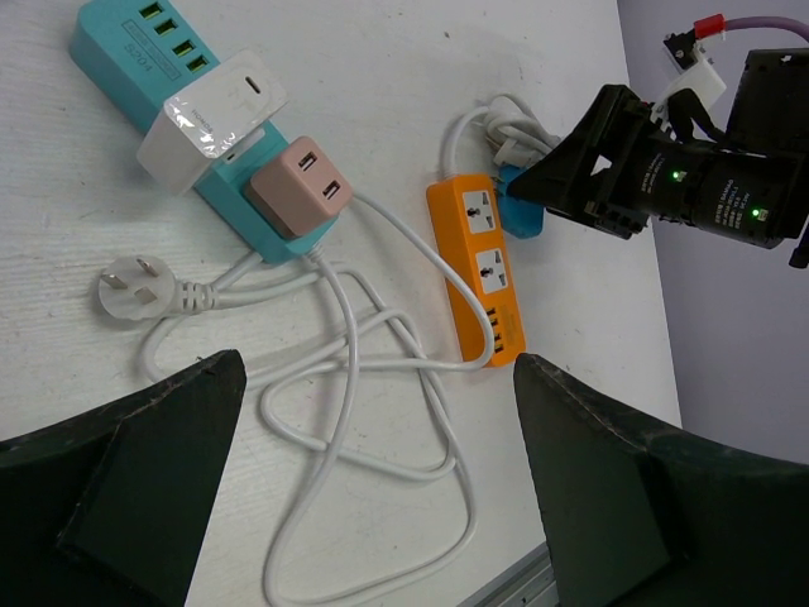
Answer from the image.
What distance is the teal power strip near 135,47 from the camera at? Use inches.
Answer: around 9.6 inches
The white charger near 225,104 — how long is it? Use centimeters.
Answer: around 7.5 centimeters
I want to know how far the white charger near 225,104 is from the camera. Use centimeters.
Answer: around 21.0 centimeters
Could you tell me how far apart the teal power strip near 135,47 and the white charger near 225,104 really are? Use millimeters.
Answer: around 79 millimeters
